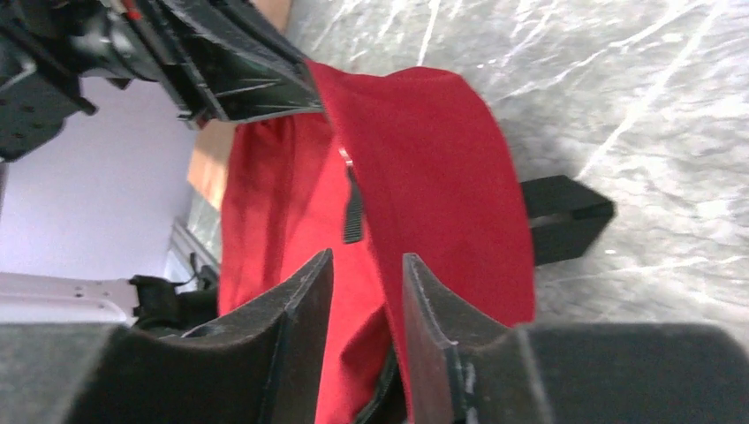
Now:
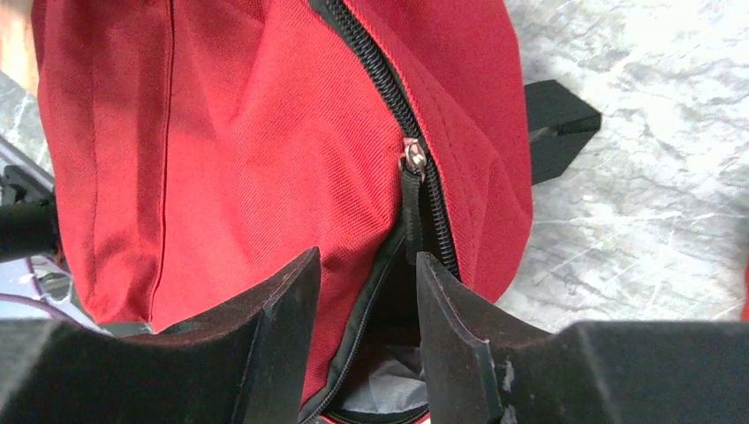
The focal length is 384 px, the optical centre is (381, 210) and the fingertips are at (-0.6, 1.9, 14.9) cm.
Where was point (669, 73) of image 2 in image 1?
[658, 135]
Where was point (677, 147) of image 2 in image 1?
[683, 196]
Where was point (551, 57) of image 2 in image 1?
[556, 139]
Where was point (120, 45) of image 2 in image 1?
[263, 170]
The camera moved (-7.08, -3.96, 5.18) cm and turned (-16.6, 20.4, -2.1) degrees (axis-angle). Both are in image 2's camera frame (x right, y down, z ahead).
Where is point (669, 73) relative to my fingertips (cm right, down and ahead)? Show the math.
Match in image 1: (658, 135)
Lens distortion: small
With the camera's turn undone = (658, 135) rotated by (16.6, -20.4, 2.1) degrees = (505, 40)
Parallax in x = 505 - 669 = -164 px
Pixels from centre = 505 - 381 = 124 px
Depth = (focal length × move right - pixels from centre × move ahead) / parallax = (384 × (-7.08) - 124 × 5.18) / (-164) = (-2718.72 - 642.32) / (-164) = -3361.04 / (-164) = 20.5 cm
Right of the camera ≈ 15.6 cm
Down from the camera ≈ -7.4 cm
Offset = (right, down, depth) - fingertips = (15.6, -7.4, 20.5) - (-0.6, 1.9, 14.9) = (16.2, -9.3, 5.6) cm
Between the fingers? no
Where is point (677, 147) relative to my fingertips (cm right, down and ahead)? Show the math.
Match in image 1: (683, 196)
Lens distortion: small
With the camera's turn undone = (683, 196) rotated by (16.6, -20.4, 2.1) degrees = (514, 100)
Parallax in x = 514 - 677 = -163 px
Pixels from centre = 514 - 381 = 133 px
Depth = (focal length × move right - pixels from centre × move ahead) / parallax = (384 × (-7.08) - 133 × 5.18) / (-163) = (-2718.72 - 688.94) / (-163) = -3407.66 / (-163) = 20.9 cm
Right of the camera ≈ 16.4 cm
Down from the camera ≈ -3.5 cm
Offset = (right, down, depth) - fingertips = (16.4, -3.5, 20.9) - (-0.6, 1.9, 14.9) = (17.0, -5.4, 6.0) cm
Between the fingers? no
